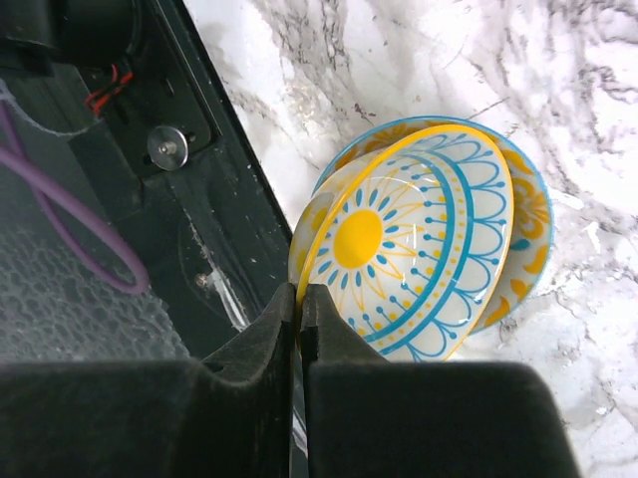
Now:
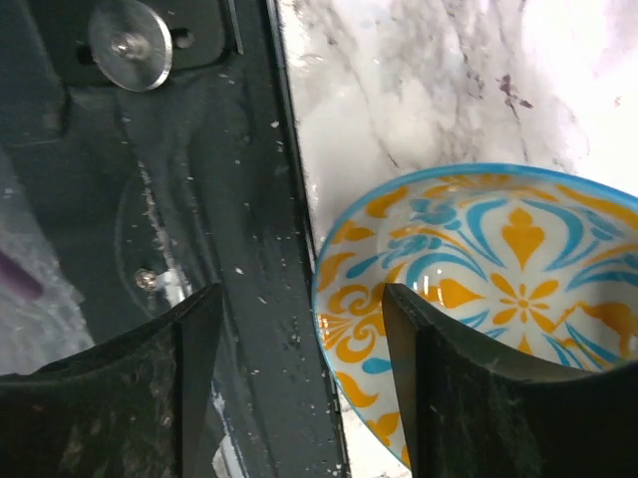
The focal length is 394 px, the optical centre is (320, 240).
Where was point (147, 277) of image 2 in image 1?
[201, 278]
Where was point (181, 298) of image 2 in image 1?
[225, 288]
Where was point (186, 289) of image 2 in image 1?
[226, 281]
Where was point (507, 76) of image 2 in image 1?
[356, 104]
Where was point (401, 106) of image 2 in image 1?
[309, 136]
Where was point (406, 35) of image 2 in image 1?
[298, 100]
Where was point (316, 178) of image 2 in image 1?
[279, 189]
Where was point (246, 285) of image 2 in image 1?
[260, 269]
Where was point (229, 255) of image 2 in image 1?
[245, 252]
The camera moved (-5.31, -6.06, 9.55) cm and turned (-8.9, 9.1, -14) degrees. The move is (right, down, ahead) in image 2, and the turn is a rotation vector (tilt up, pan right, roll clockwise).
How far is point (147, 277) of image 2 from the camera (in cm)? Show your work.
Same point in image 1: (201, 278)
Lens distortion: small
Without the rotation = (201, 278) rotated by (8.9, -9.1, 14) degrees = (130, 178)
Shift in y = 178 - 277 = -99 px
Pixels from centre = 178 - 240 = -62 px
Depth = (focal length · move down - pixels from centre · move ahead) / shift = (394 · (-6.06) - (-62) · 9.55) / (-99) = (-2387.64 - (-592.1)) / (-99) = -1795.54 / (-99) = 18.1 cm
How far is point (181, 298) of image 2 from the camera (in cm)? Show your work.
Same point in image 1: (225, 288)
Lens distortion: small
Without the rotation = (225, 288) rotated by (8.9, -9.1, 14) degrees = (155, 194)
Shift in y = 194 - 298 = -104 px
Pixels from centre = 194 - 240 = -46 px
Depth = (focal length · move down - pixels from centre · move ahead) / shift = (394 · (-6.06) - (-46) · 9.55) / (-104) = (-2387.64 - (-439.3)) / (-104) = -1948.34 / (-104) = 18.7 cm
